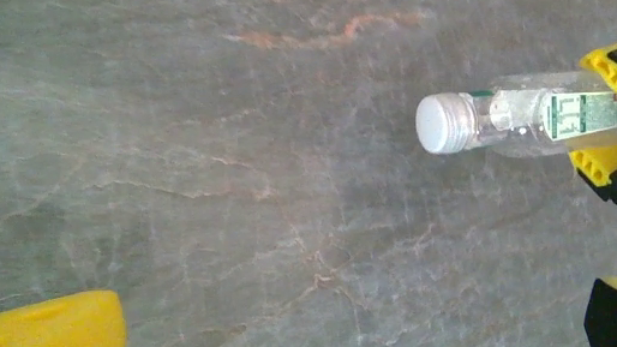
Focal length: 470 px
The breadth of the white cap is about 0.04 meters.
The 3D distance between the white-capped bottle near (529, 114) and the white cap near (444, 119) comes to 0.06 meters.
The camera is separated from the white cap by 0.31 meters.
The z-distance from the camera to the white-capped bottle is 0.32 meters.
